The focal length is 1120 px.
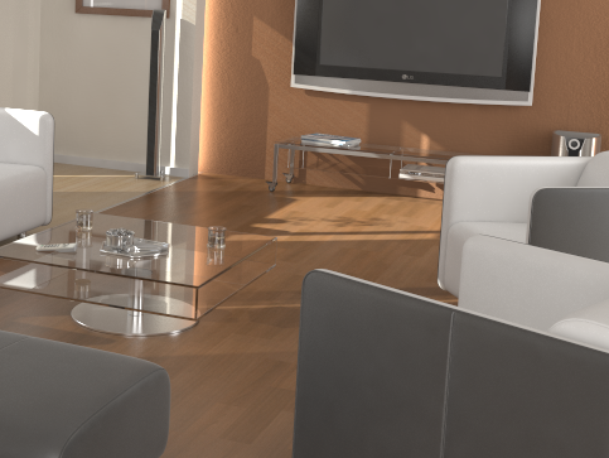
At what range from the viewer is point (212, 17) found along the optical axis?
308 inches

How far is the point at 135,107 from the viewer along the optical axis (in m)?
7.85

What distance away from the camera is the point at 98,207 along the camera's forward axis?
21.8 ft

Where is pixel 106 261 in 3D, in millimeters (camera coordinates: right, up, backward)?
(-754, -127, -4241)

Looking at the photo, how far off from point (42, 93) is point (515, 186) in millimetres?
4190

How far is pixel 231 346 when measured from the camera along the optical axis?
432 cm

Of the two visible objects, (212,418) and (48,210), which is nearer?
(212,418)

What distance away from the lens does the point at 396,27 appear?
7.37m

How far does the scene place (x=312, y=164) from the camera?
24.8 ft

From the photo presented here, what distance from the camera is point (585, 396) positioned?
2.43 m

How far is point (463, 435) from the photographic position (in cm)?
265

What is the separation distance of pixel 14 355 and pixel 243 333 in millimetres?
1564

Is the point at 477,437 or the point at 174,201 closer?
the point at 477,437

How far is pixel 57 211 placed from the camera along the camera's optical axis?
6.46 meters

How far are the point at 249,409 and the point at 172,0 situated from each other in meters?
4.52

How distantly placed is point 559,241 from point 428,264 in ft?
4.81

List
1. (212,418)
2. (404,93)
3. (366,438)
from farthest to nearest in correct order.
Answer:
(404,93)
(212,418)
(366,438)

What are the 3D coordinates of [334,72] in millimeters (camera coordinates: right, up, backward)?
(204, 1054, -7545)

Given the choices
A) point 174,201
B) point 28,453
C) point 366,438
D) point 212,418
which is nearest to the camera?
point 28,453

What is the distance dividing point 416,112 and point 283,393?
397 centimetres

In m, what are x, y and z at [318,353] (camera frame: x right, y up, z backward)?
(0.03, -0.32, -2.92)

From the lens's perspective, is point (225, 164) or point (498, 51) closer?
point (498, 51)

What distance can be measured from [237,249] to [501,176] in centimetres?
127
